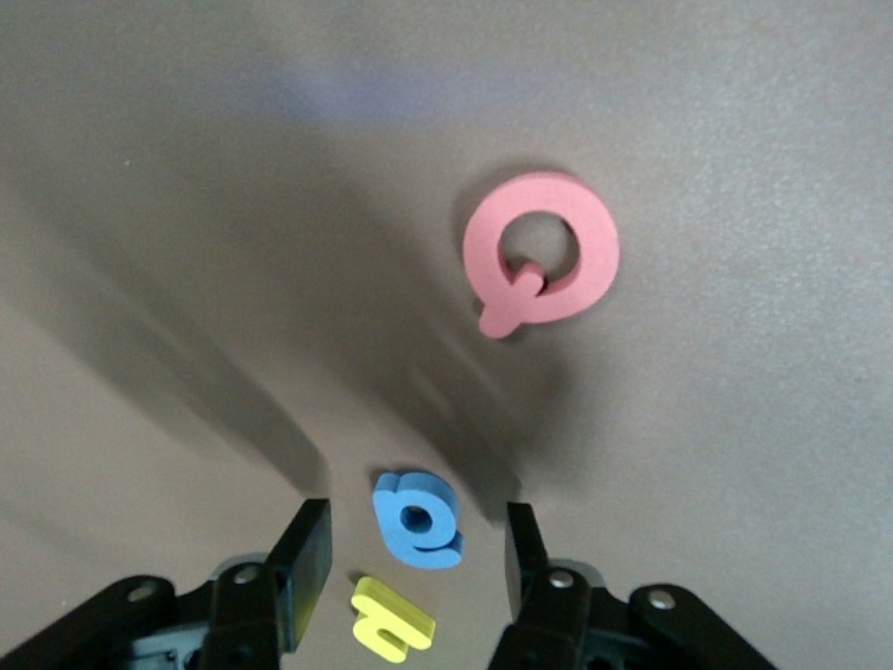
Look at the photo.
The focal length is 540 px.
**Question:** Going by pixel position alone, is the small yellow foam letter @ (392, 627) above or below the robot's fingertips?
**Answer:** below

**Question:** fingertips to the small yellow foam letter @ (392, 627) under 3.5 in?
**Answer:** yes

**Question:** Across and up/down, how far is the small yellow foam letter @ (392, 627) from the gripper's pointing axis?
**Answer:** 0.4 in to the left / 1.5 in down

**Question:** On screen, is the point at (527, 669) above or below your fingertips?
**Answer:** below

